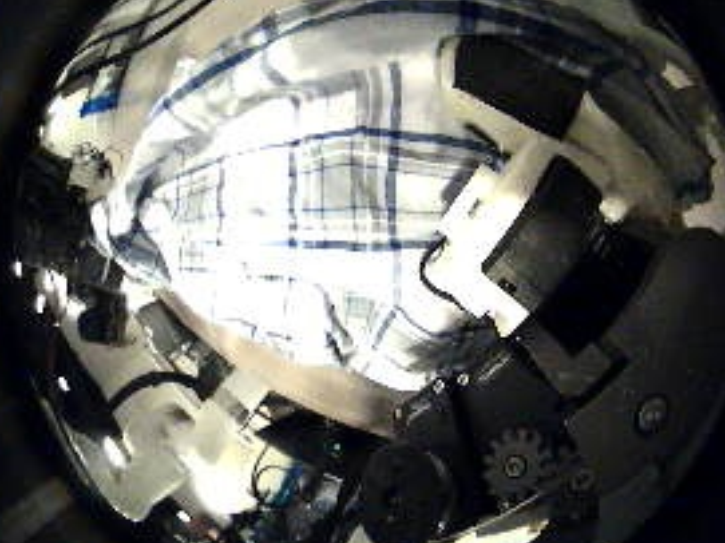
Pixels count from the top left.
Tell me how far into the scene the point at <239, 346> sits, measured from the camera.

From where the picture was taken, the point at <239, 346> is about 0.285 metres away.

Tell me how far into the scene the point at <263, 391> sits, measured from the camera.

From where the picture was taken, the point at <263, 391> is about 0.421 metres away.

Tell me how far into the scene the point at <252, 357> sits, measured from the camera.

From where the picture was taken, the point at <252, 357> is about 0.282 metres away.

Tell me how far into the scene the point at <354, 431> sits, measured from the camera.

From where the picture was taken, the point at <354, 431> is about 0.416 metres away.

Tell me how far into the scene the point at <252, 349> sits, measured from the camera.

From where the picture was taken, the point at <252, 349> is about 0.266 metres away.

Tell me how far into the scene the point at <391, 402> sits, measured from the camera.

From where the picture was taken, the point at <391, 402> is about 0.205 metres away.

